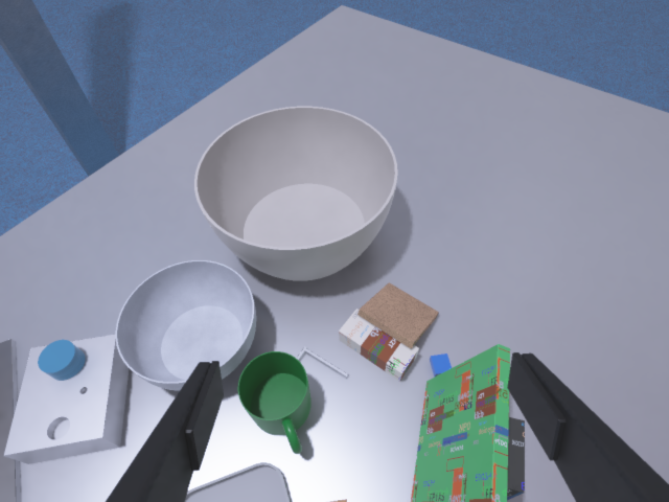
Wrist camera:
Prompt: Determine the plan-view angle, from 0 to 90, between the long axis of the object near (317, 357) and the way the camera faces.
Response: roughly 54 deg

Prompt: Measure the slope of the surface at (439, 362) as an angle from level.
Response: roughly 1 deg

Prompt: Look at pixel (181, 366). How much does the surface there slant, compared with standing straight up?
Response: roughly 90 deg

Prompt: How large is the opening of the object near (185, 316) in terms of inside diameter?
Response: roughly 6 in

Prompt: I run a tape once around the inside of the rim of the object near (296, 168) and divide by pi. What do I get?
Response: roughly 10 in

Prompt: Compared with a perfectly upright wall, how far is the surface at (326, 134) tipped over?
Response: roughly 11 deg

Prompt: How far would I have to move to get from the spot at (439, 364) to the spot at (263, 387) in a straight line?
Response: roughly 8 in

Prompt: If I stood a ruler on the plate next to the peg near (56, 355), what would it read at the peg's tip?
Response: roughly 1 in

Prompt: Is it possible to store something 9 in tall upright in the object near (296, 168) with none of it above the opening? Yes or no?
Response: no

